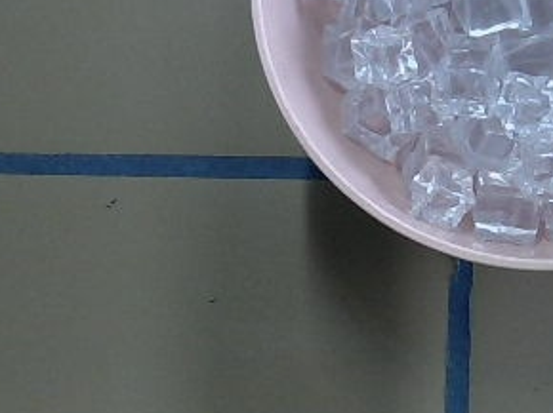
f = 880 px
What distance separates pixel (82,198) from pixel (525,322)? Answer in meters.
0.210 m

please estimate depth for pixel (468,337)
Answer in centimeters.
37.5 cm

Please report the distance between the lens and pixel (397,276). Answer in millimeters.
387 mm

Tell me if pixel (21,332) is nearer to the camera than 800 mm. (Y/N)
Y

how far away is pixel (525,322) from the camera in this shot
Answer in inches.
14.6 in

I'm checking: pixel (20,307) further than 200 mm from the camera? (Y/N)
Y

